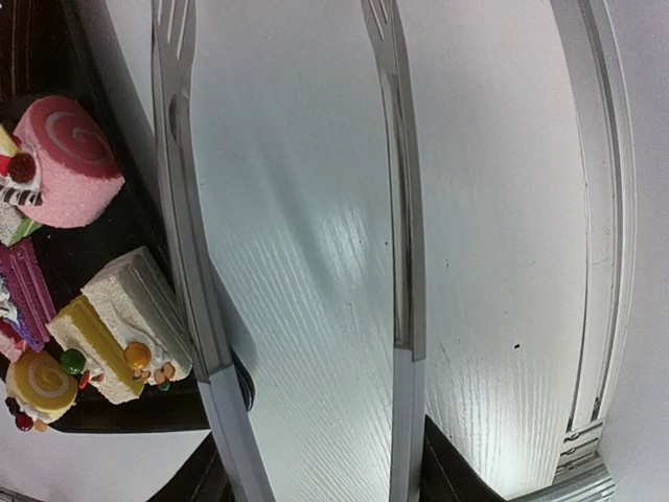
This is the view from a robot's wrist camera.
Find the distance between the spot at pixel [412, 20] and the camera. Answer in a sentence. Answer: The camera is 12.3 centimeters from the spot at pixel [412, 20].
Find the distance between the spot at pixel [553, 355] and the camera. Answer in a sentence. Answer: The camera is 19.2 centimeters from the spot at pixel [553, 355].
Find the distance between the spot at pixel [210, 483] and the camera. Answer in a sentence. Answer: The camera is 6.9 centimeters from the spot at pixel [210, 483].
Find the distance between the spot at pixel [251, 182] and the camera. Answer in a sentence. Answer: The camera is 15.6 centimeters from the spot at pixel [251, 182].
